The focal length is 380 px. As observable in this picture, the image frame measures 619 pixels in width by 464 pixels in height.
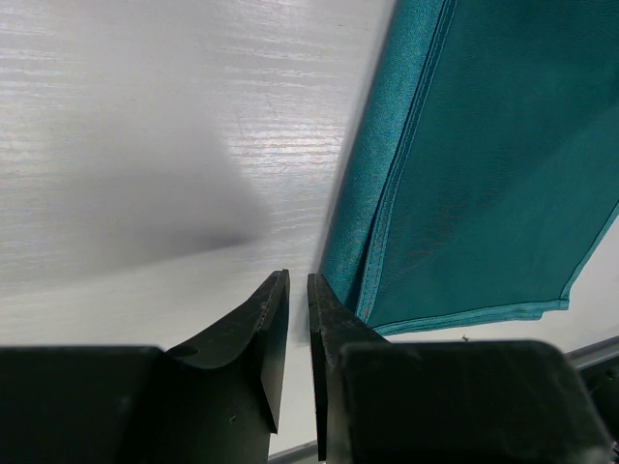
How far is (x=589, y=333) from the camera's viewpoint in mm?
399

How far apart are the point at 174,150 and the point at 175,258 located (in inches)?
1.79

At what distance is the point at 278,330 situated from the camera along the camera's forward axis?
11.6 centimetres

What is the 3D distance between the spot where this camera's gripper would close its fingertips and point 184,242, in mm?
48

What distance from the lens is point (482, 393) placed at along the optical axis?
3.1 cm

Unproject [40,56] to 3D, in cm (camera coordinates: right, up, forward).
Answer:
(-7.6, 5.1, 10.5)

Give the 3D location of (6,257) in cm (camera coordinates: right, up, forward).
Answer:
(-10.5, -0.7, 12.8)

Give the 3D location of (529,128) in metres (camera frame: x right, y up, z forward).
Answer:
(0.113, 0.057, 0.196)

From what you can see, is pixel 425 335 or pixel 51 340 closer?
pixel 51 340

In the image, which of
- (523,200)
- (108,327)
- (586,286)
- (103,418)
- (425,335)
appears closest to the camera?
(103,418)

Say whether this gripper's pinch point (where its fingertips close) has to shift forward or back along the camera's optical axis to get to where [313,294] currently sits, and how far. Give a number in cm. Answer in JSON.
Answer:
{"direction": "back", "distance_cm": 3.5}

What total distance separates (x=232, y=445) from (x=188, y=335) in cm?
12.2

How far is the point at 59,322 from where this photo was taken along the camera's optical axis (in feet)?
0.486

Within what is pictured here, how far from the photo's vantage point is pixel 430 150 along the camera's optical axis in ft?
0.577

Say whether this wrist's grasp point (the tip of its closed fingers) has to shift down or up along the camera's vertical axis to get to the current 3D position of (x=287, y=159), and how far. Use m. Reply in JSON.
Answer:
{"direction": "up", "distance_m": 0.048}

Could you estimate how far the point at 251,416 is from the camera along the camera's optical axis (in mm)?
71

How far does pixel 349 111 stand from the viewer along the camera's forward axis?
15.2 cm

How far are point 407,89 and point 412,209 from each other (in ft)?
0.199

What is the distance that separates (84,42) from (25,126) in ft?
0.101

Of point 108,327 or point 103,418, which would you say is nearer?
point 103,418

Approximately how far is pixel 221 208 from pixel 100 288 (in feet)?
0.186

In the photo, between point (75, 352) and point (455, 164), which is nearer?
point (75, 352)

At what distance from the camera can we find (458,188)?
0.197 m

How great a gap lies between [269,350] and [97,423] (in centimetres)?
6.6

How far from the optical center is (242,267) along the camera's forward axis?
0.170 meters

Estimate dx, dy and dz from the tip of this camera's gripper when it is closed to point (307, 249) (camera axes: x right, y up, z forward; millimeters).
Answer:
(3, 10, 31)

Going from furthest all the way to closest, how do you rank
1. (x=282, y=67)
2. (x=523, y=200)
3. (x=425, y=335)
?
(x=425, y=335) > (x=523, y=200) > (x=282, y=67)
